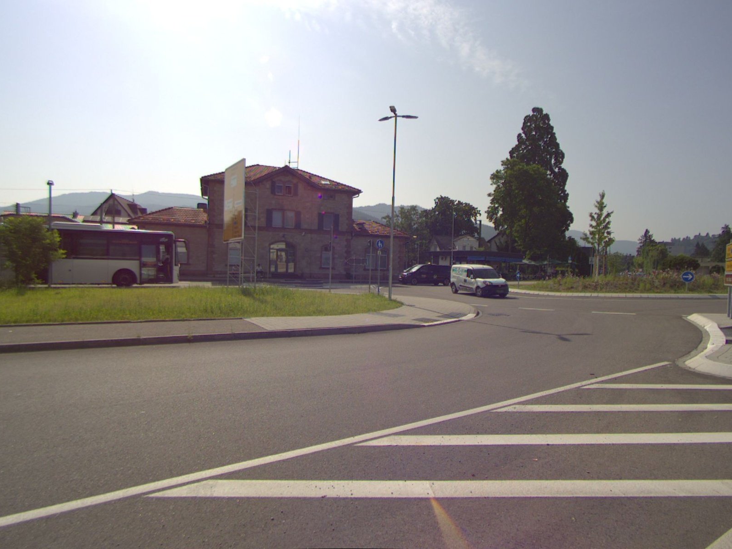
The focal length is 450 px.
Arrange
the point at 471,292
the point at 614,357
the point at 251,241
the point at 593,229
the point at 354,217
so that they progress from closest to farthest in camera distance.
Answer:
the point at 614,357 < the point at 471,292 < the point at 593,229 < the point at 251,241 < the point at 354,217

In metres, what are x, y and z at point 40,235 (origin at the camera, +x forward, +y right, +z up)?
(18.18, -13.42, 1.55)

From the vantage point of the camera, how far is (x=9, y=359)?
697 cm

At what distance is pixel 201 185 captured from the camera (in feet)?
152

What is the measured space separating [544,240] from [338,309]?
5980 centimetres

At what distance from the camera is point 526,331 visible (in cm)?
1164

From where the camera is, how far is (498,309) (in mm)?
17274

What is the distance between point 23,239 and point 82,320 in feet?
34.8

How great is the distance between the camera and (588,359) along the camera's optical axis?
316 inches

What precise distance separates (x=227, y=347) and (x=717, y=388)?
7.81 m

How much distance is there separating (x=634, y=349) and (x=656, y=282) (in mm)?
23271

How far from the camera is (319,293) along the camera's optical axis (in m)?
19.1

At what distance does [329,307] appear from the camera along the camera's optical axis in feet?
49.5

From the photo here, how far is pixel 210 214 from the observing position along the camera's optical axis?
41.2m

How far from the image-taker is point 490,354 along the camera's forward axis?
8.30 metres

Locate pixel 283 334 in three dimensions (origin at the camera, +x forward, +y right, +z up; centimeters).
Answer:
(1064, -196, -137)

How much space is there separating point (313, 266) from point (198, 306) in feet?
105

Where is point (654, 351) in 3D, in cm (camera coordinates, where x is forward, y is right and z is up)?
(904, 567, -145)

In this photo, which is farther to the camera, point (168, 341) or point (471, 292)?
point (471, 292)

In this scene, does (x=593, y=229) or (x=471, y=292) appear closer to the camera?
(x=471, y=292)

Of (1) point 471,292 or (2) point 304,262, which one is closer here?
(1) point 471,292

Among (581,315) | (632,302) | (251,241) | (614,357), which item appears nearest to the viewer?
(614,357)

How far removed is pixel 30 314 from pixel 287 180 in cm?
3888
